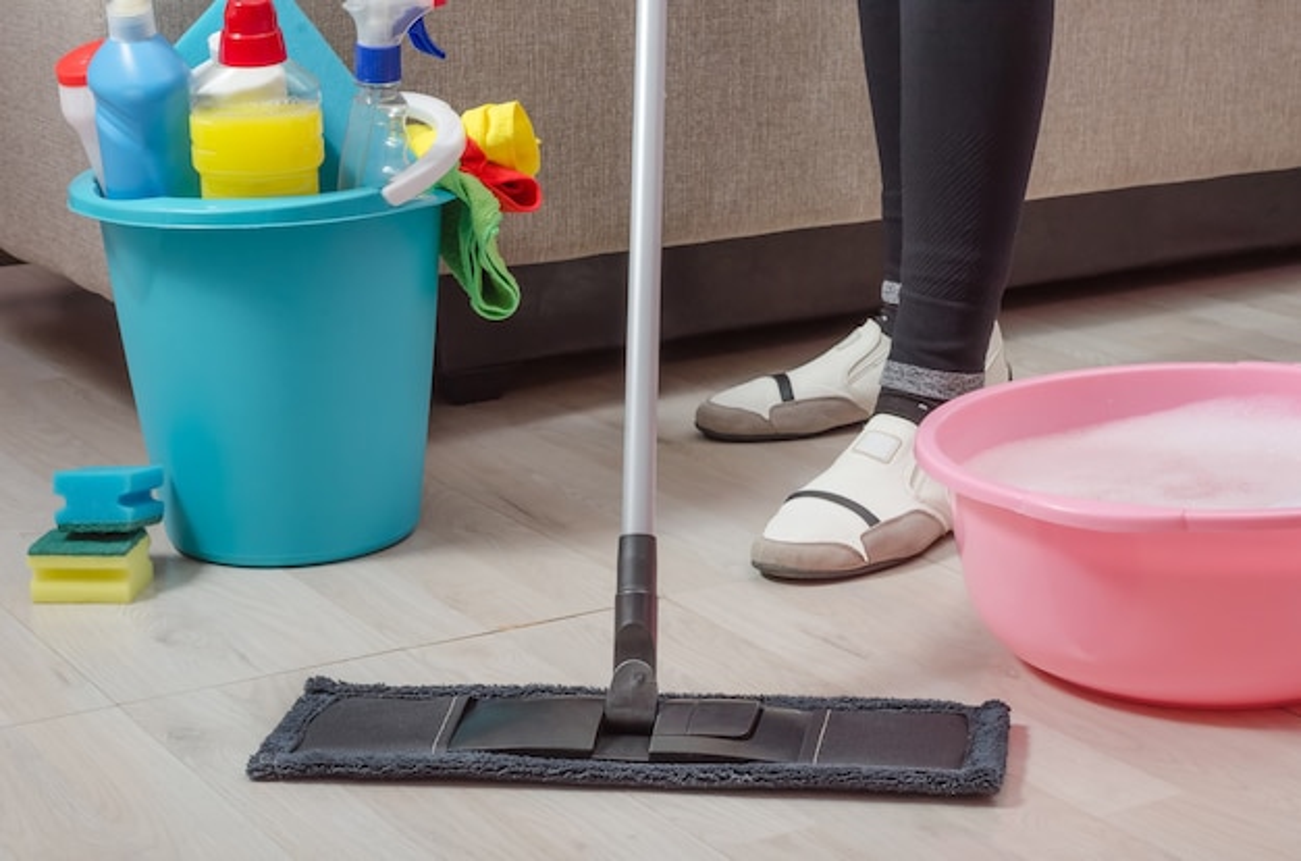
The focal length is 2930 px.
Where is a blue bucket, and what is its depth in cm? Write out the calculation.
Position in the image: (277, 364)
Edge pixels: (231, 202), (335, 560)
Size in pixels = √((335 − 231)² + (560 − 202)²) = 373 px
True size ≈ 26.3 cm
Depth = focal length × true size ÷ size in pixels = 2930 × 26.3 ÷ 373 = 206.6 cm
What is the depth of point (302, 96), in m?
2.036
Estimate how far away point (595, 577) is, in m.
2.101
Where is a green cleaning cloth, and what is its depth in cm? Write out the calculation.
Position in the image: (476, 246)
Edge pixels: (456, 171), (497, 319)
Size in pixels = √((497 − 456)² + (319 − 171)²) = 154 px
True size ≈ 11.1 cm
Depth = focal length × true size ÷ size in pixels = 2930 × 11.1 ÷ 154 = 211.2 cm
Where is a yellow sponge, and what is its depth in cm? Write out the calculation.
Position in the image: (92, 572)
Edge pixels: (32, 581), (152, 566)
Size in pixels = √((152 − 32)² + (581 − 566)²) = 121 px
True size ≈ 8.5 cm
Depth = focal length × true size ÷ size in pixels = 2930 × 8.5 ÷ 121 = 205.8 cm
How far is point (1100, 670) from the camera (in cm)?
184.7
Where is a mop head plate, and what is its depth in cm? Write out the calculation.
Position in the image: (634, 760)
Edge pixels: (273, 735), (1002, 747)
Size in pixels = √((1002 − 273)² + (747 − 735)²) = 729 px
True size ≈ 44.3 cm
Depth = focal length × true size ÷ size in pixels = 2930 × 44.3 ÷ 729 = 178.1 cm
